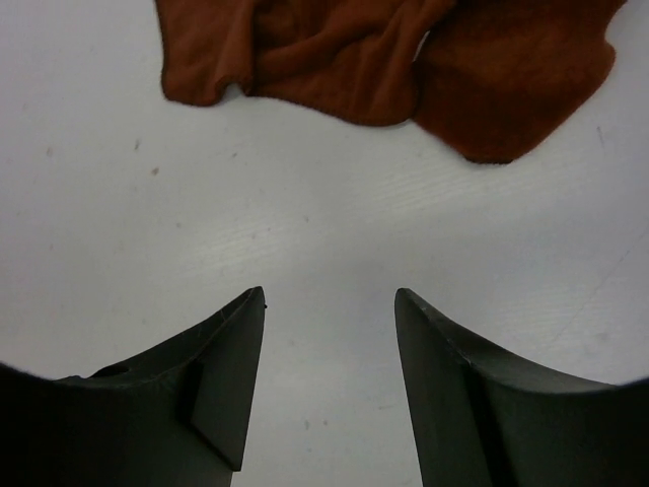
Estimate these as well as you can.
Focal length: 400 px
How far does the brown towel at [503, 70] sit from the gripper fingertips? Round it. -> Distance is 19 cm.
